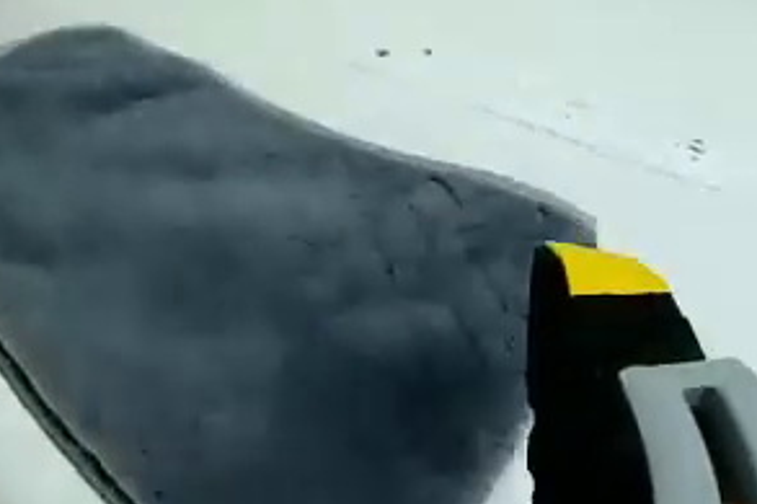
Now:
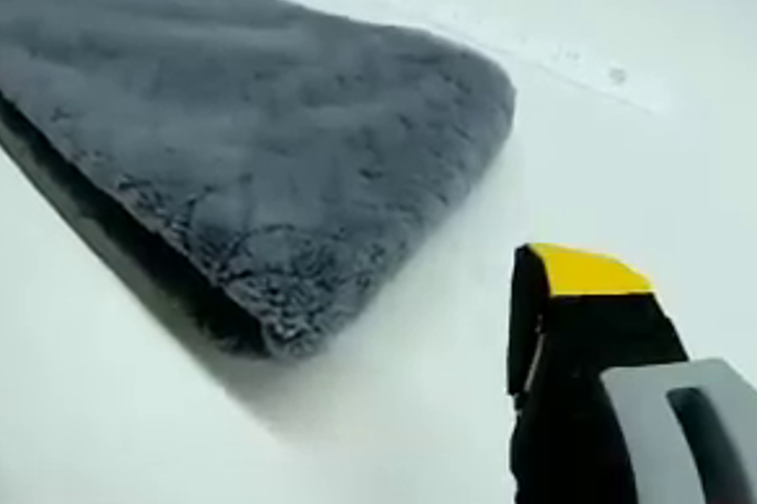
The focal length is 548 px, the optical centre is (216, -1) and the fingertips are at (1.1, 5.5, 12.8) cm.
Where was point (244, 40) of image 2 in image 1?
[264, 207]
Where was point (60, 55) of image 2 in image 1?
[41, 250]
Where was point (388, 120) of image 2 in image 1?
[450, 335]
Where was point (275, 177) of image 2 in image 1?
[305, 441]
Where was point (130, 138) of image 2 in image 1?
[122, 398]
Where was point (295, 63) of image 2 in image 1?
[330, 244]
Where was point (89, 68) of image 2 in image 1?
[75, 273]
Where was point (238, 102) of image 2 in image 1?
[259, 319]
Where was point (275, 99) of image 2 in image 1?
[304, 309]
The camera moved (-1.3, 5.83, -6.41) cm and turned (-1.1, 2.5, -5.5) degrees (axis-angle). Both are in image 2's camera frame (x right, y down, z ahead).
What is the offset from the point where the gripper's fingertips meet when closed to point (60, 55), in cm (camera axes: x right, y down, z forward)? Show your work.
Match in image 1: (41, 250)
Lens distortion: too large to triangulate
Estimated depth ≈ 25.1 cm
Right of the camera ≈ -7.3 cm
Down from the camera ≈ 2.6 cm
From the fingertips = (right, down, depth) - fingertips = (-7.3, 2.6, 25.1) - (1.1, 5.5, 12.8) = (-8.4, -2.9, 12.3) cm
Would closing now pinch that exact spot? no
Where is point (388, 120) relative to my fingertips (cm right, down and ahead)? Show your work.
Match in image 1: (450, 335)
Lens distortion: too large to triangulate
Estimated depth ≈ 19.9 cm
Right of the camera ≈ 6.6 cm
Down from the camera ≈ 4.6 cm
From the fingertips = (right, down, depth) - fingertips = (6.6, 4.6, 19.9) - (1.1, 5.5, 12.8) = (5.5, -0.9, 7.1) cm
Would closing now pinch that exact spot? no
